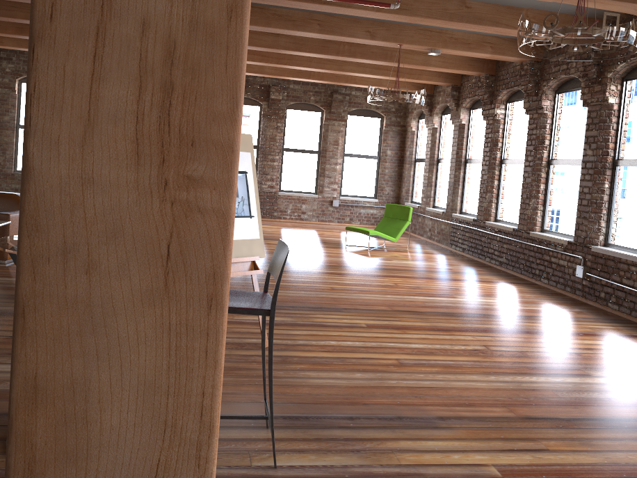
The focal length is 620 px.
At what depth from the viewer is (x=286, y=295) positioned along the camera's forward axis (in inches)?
255

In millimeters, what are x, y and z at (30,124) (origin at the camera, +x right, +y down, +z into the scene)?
(-389, -155, 828)

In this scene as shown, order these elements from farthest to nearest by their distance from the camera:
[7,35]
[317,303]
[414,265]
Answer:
[7,35], [414,265], [317,303]

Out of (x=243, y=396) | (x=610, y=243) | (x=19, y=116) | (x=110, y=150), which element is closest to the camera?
(x=110, y=150)

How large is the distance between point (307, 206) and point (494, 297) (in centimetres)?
793

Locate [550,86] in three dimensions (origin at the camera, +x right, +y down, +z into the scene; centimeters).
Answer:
(326, -214, 850)

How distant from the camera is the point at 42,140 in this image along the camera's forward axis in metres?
0.83

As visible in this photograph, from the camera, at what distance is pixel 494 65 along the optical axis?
395 inches

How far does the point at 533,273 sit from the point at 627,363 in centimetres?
382

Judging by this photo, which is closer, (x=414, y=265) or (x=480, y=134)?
(x=414, y=265)

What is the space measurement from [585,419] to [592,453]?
0.49 m

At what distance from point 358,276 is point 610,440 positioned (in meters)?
4.69

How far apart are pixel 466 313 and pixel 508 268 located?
3408 millimetres

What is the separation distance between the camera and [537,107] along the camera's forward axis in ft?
28.7

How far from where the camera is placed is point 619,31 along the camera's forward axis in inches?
150

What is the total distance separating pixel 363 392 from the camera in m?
3.86

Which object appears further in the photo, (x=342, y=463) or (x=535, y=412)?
(x=535, y=412)

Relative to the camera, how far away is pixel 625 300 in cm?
677

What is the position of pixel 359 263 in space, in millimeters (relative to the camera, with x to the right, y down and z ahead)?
(598, 354, 9075)

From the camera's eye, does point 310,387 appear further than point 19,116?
No

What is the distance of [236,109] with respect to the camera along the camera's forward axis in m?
0.87

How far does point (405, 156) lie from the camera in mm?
14797

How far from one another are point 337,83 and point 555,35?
29.6ft
